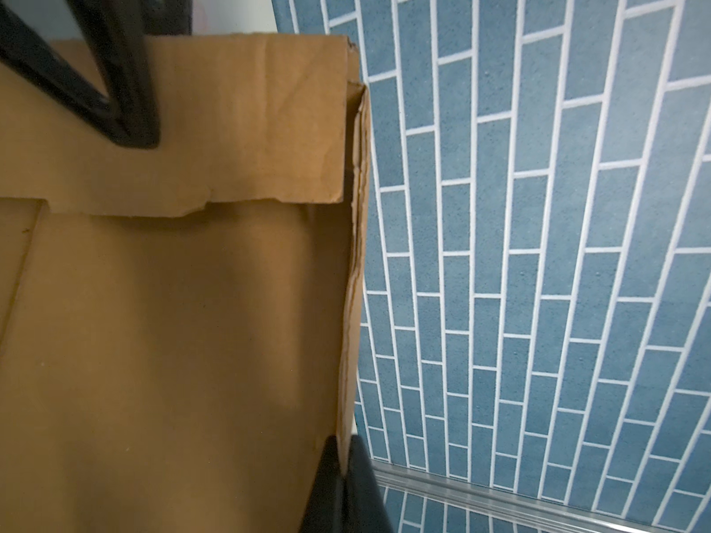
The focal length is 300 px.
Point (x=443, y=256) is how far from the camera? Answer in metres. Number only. 0.442
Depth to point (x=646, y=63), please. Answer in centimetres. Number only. 30.6
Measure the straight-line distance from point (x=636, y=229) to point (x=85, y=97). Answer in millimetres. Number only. 481
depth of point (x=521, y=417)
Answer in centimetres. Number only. 51.2
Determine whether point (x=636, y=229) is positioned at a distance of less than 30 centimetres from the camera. no
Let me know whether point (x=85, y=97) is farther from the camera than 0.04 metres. yes
